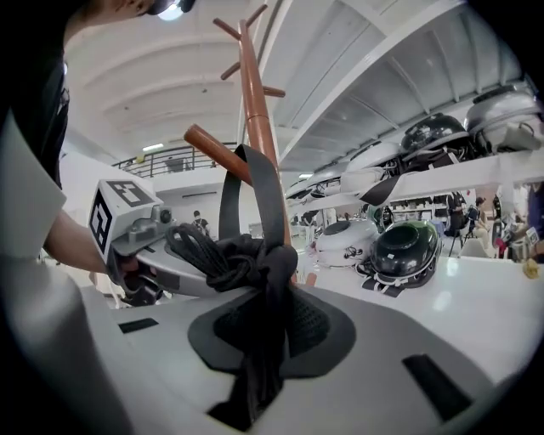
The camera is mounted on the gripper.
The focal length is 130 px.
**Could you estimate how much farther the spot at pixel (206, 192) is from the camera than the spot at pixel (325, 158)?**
3.150 m

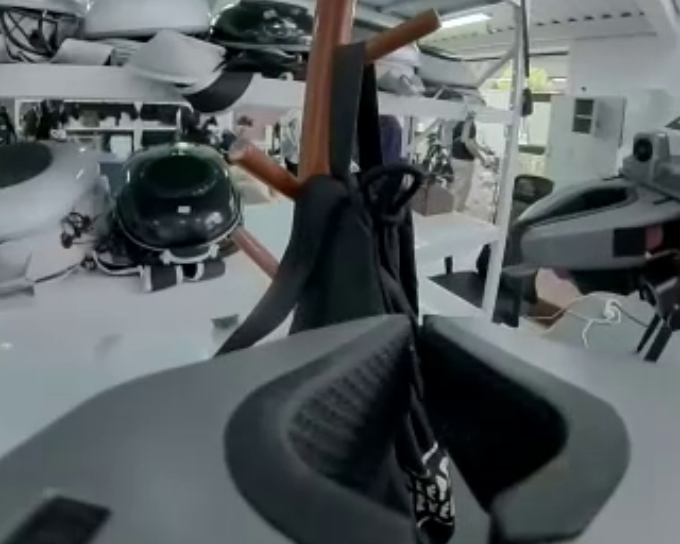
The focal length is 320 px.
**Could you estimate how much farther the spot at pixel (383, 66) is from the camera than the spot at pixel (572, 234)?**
0.537 m

